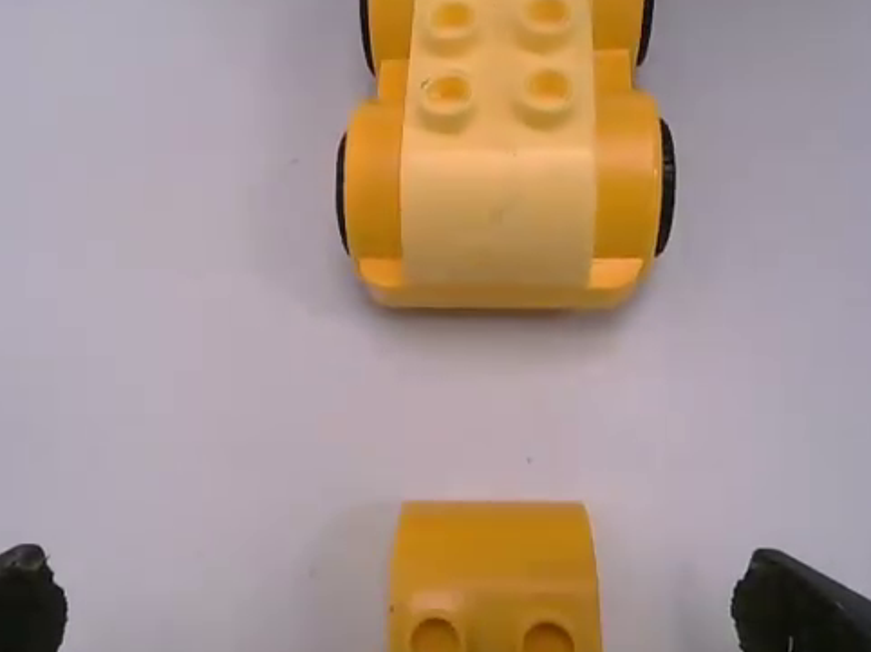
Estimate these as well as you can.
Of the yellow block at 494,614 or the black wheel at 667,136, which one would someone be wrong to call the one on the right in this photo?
the yellow block
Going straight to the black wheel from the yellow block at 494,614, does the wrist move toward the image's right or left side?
right
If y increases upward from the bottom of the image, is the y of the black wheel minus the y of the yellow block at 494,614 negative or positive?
positive
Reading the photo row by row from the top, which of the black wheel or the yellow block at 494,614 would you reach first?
the black wheel
